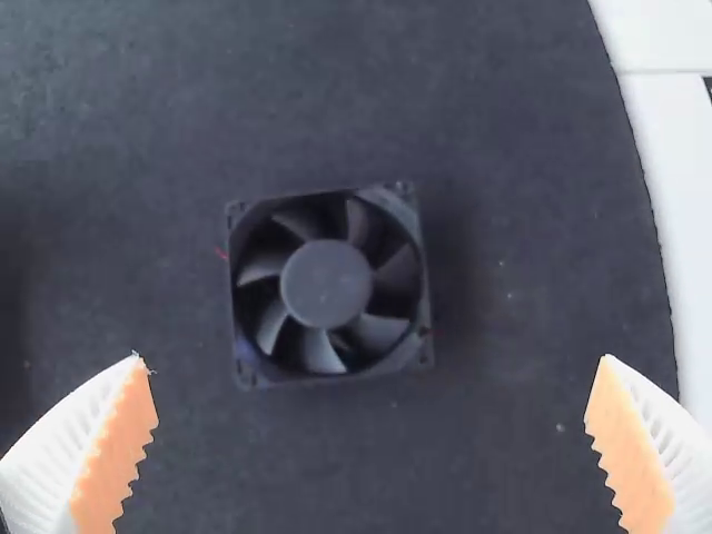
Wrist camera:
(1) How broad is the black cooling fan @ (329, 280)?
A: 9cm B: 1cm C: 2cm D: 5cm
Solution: A
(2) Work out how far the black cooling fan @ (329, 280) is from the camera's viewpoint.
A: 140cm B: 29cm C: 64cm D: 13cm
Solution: B
